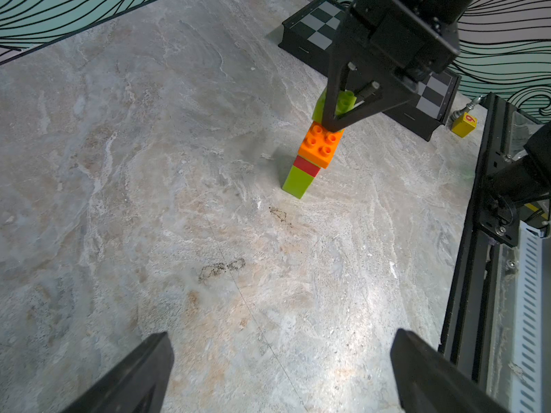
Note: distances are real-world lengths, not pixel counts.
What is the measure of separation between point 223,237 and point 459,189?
1.353 ft

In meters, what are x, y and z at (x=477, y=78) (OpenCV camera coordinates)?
(0.498, -0.294, 0.563)

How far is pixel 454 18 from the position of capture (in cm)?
14.2

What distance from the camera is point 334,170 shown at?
371 millimetres

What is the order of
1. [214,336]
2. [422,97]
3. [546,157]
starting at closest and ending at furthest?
[214,336], [546,157], [422,97]

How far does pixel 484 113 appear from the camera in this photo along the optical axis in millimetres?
520

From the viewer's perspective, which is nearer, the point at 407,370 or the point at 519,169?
the point at 407,370

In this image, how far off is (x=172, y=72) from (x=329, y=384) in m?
0.48

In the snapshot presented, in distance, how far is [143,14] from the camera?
45.4cm

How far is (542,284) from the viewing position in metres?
0.34

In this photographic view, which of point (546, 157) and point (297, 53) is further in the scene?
point (297, 53)

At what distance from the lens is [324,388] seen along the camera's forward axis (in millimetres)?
245

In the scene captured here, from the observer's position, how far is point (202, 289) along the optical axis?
0.27 metres

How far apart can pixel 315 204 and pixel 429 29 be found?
225 mm

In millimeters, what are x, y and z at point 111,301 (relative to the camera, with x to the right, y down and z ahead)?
(-172, 94, 246)

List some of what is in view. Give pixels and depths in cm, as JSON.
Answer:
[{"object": "yellow cube", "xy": [465, 124], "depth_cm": 45.1}]

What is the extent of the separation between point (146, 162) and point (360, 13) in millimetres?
294

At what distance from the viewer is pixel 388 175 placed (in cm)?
38.7
